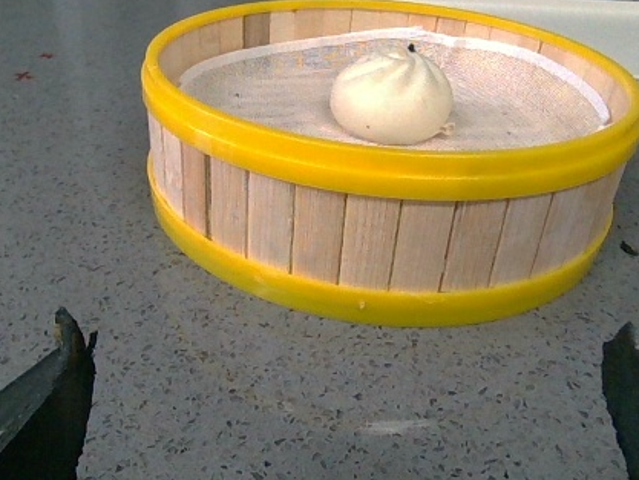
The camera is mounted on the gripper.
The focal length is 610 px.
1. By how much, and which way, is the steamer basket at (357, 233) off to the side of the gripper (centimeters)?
right by 1.5 cm
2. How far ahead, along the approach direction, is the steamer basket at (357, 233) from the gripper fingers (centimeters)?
approximately 10.0 cm
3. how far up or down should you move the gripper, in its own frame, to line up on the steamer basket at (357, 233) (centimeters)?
down by 3.4 cm
